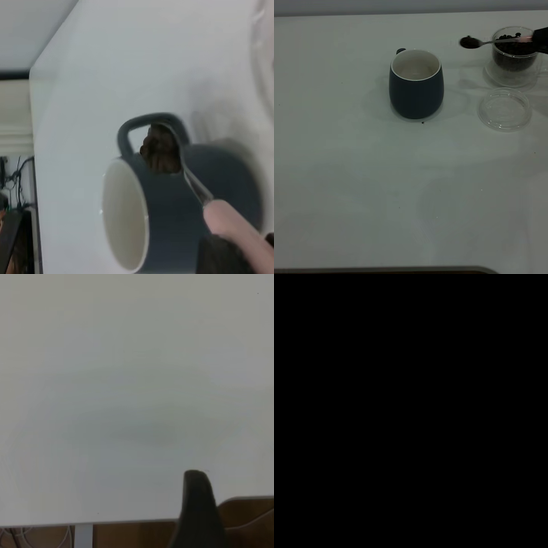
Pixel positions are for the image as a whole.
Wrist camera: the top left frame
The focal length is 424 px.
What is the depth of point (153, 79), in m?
0.415
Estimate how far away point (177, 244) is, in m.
0.260
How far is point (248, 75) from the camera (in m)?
0.292
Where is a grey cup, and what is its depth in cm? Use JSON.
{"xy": [178, 202], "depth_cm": 26.2}
